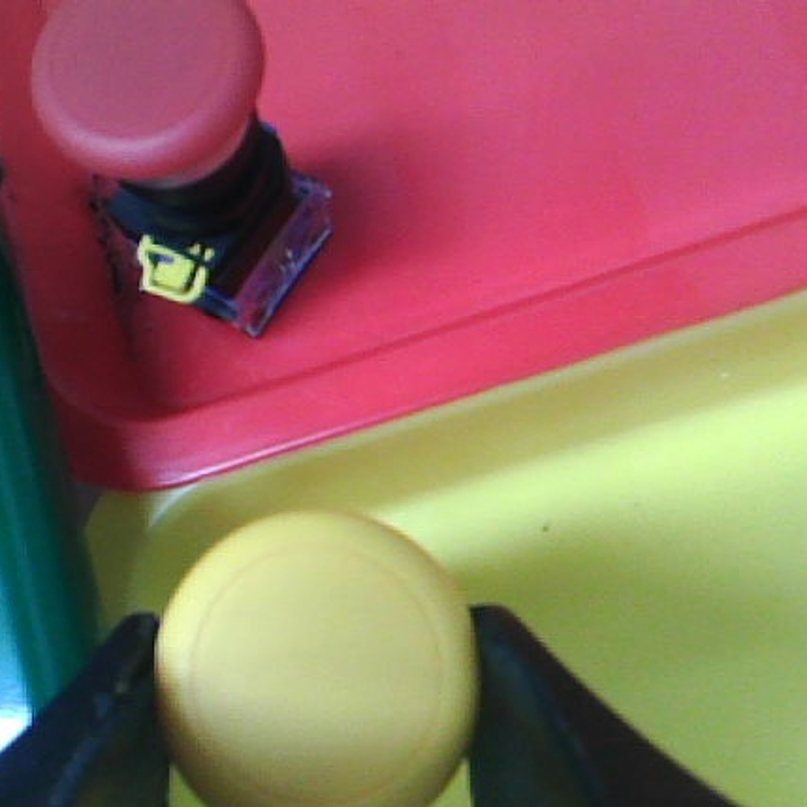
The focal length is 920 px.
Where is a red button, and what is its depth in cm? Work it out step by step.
Pixel: (143, 83)
Endpoints: (32, 90), (256, 90)
Apparent span = 256 - 32 = 224 px
Physical span ≈ 3.7 cm
Depth = focal length · physical span / apparent span = 920 · 3.7 / 224 = 15.2 cm
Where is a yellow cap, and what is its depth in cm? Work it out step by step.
Pixel: (315, 659)
Endpoints: (158, 678), (476, 678)
Apparent span = 476 - 158 = 318 px
Physical span ≈ 3.5 cm
Depth = focal length · physical span / apparent span = 920 · 3.5 / 318 = 10.1 cm
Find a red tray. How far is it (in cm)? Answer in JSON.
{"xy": [574, 179], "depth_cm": 22.2}
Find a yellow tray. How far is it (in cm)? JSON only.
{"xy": [687, 503], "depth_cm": 20.0}
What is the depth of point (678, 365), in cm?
18.5
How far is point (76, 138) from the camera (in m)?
0.150
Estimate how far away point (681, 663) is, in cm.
19.2
